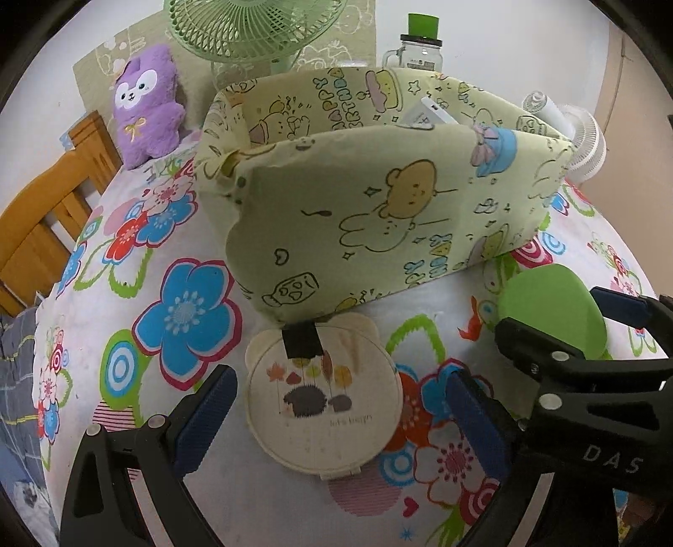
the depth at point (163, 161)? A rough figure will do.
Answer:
roughly 29 cm
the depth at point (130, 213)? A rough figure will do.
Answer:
roughly 22 cm
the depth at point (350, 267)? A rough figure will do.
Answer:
roughly 10 cm
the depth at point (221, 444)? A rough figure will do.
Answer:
roughly 10 cm
